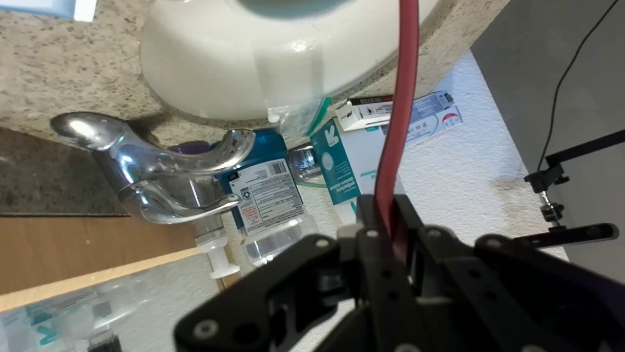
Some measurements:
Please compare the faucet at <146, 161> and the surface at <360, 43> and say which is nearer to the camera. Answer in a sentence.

The faucet at <146, 161> is the nearer one.

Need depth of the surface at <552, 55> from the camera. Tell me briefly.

121.9 cm or so.

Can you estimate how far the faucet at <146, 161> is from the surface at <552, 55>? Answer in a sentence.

I get 135.7 cm.

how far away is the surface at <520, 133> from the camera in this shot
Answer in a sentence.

I'd say 131.2 cm.

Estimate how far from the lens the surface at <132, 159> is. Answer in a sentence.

The camera is 36.8 cm from the surface at <132, 159>.

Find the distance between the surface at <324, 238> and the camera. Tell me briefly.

Roughly 12.2 cm.

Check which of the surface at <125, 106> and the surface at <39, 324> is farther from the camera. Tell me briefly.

Farther: the surface at <39, 324>

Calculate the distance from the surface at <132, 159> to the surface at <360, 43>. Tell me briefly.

Approximately 36.2 cm.

